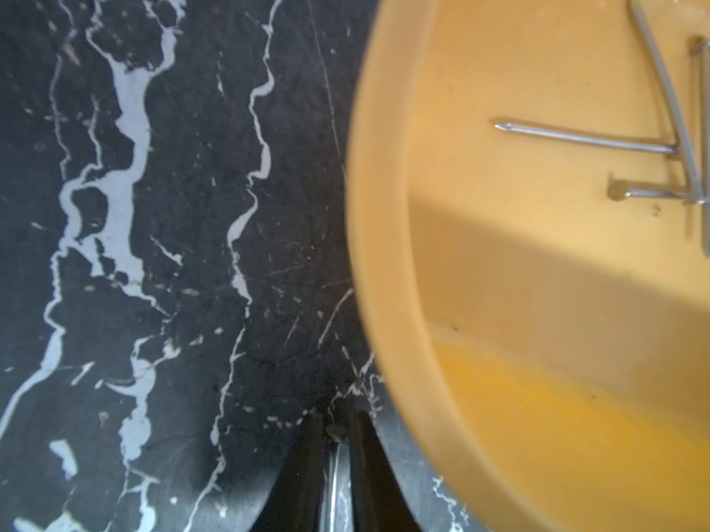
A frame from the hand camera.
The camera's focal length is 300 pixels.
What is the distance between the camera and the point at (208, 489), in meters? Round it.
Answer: 0.09 m
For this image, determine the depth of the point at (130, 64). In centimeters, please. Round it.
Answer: 8 cm
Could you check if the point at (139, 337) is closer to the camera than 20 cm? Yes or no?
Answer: yes
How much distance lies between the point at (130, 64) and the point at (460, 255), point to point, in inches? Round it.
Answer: 4 in
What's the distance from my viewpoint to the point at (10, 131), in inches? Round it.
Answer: 3 in
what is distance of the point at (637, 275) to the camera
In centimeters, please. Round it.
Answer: 11 cm
